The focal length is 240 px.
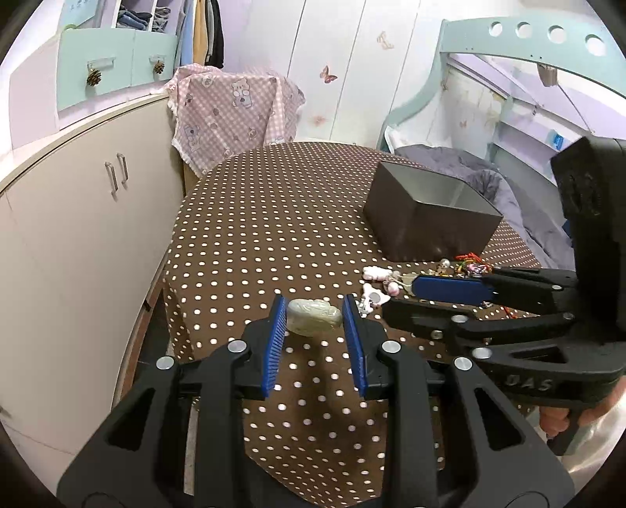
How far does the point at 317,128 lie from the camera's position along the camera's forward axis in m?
1.617

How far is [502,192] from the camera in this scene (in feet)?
2.760

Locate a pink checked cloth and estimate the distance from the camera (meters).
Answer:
(235, 113), 0.864 meters

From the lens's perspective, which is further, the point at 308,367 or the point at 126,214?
the point at 126,214

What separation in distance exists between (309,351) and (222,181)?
0.779ft

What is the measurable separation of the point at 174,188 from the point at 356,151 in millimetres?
902

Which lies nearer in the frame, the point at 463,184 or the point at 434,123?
the point at 463,184

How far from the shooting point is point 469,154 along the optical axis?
4.648 feet

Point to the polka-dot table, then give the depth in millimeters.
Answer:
[274,219], 243 millimeters

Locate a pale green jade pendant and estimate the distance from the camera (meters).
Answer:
(313, 317), 0.111 meters

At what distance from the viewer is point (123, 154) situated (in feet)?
1.737

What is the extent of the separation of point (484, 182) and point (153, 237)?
1567 mm

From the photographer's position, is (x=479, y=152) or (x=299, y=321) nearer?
(x=299, y=321)

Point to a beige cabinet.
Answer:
[78,219]

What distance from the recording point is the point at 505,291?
0.118 m

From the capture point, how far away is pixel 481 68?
1.201m

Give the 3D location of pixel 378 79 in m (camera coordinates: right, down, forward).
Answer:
(0.460, -1.155, 1.389)

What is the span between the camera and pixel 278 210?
0.843ft

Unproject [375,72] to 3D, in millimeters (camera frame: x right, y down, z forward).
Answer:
(431, -1192, 1356)

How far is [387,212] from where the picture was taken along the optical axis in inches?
9.03

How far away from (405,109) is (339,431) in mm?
1904
